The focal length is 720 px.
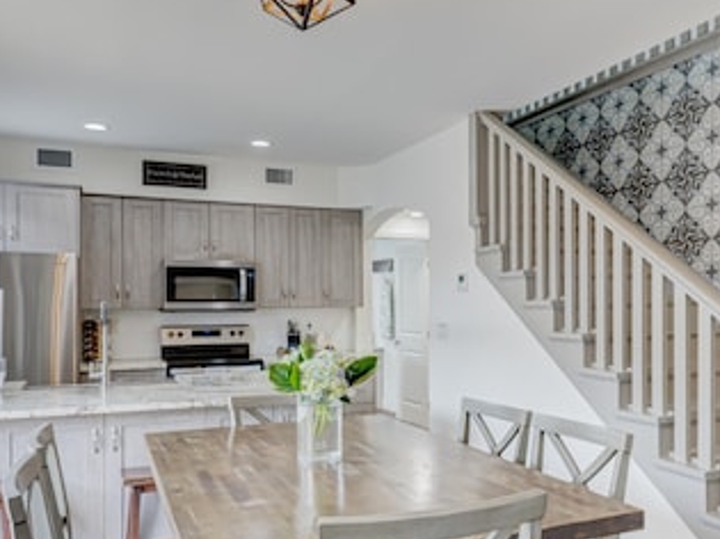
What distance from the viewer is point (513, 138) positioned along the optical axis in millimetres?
4366

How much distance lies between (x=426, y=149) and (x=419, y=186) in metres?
0.27

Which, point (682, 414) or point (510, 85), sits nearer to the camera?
point (682, 414)

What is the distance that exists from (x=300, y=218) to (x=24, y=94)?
8.24 ft

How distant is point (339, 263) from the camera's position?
21.3ft

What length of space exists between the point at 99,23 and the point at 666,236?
3.29 m

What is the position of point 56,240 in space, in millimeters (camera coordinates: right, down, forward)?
(-2170, -186, 5469)

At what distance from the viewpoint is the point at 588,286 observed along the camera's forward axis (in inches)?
145

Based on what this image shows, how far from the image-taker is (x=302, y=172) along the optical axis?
6.47 meters

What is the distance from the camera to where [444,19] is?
3173 mm

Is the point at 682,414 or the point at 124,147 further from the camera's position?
the point at 124,147

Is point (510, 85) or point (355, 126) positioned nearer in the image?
point (510, 85)

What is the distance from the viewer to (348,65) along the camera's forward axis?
3783 millimetres

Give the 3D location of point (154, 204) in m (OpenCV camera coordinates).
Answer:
(-1.62, -0.50, 5.99)

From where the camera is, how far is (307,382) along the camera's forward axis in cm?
225

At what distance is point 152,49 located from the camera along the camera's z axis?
143 inches

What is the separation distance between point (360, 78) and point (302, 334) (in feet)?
10.4

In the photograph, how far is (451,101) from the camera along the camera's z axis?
441 centimetres

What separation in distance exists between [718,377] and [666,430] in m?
0.90

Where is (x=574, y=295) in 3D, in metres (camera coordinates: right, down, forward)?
(1.20, 0.15, 3.88)

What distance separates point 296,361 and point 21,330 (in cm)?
354

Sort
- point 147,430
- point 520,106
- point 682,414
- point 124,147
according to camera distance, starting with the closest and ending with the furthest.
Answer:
1. point 682,414
2. point 147,430
3. point 520,106
4. point 124,147

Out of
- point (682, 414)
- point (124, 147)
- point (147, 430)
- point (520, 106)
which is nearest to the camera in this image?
point (682, 414)
